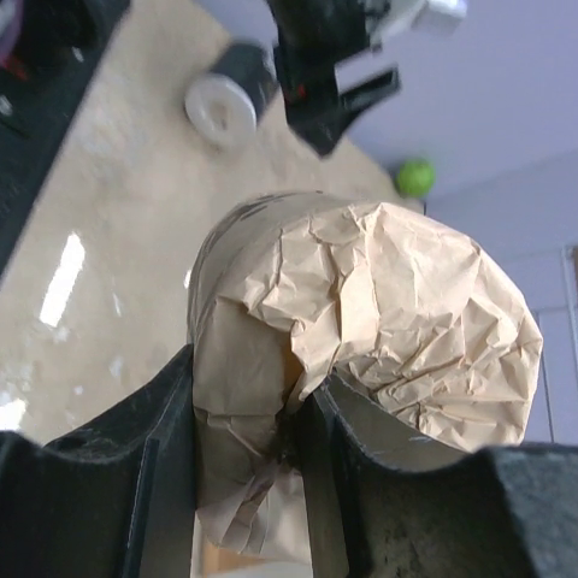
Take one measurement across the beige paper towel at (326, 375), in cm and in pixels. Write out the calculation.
Physical span: about 9.0 cm
Edge pixels: (194, 383), (538, 364)
Span in pixels = sqrt((538 - 194)^2 + (383 - 364)^2) = 345 px
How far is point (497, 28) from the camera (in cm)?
67.8
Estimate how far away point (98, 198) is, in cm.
54.1
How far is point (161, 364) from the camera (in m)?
0.555
